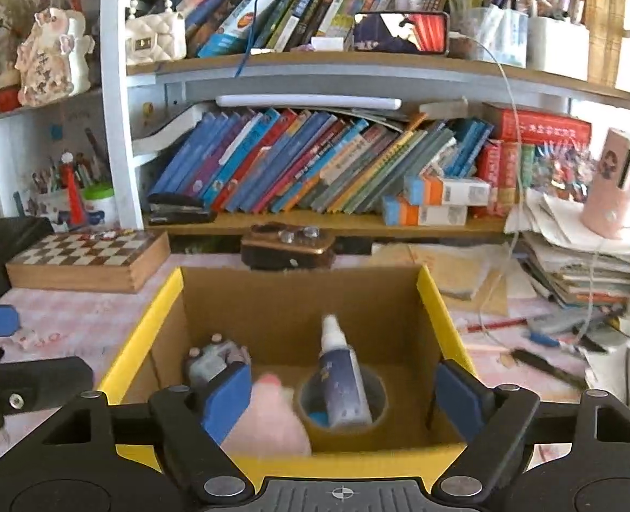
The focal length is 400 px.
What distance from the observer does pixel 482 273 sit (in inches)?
23.01

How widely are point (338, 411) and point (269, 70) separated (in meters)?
0.613

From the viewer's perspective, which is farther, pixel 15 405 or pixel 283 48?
pixel 283 48

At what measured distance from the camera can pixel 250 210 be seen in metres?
0.755

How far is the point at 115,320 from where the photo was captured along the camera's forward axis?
1.651 ft

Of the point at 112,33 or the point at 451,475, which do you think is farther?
the point at 112,33

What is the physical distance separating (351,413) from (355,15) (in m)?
0.596

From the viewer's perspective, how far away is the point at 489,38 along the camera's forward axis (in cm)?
51.6

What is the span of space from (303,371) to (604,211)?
0.502 m

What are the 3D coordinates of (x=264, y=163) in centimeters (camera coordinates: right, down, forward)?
(-9.3, -16.8, 71.8)

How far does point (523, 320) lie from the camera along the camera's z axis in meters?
0.474

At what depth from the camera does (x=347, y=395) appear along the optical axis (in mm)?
299

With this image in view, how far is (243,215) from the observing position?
0.751 metres

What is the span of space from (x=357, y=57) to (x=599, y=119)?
0.653m

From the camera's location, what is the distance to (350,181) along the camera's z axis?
72.5 cm

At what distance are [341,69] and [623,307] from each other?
616mm

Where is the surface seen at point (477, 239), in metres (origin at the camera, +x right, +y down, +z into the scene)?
(0.287, -0.031, 0.675)

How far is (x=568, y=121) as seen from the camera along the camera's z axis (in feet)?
2.178

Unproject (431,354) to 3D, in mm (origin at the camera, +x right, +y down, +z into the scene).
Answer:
(97, 82, 321)

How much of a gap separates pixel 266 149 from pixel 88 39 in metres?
0.413

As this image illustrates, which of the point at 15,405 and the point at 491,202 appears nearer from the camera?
the point at 15,405

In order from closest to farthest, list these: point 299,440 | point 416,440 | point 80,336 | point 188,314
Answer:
1. point 299,440
2. point 416,440
3. point 188,314
4. point 80,336

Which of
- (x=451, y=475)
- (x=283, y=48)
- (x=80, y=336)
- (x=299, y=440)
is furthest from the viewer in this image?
(x=283, y=48)
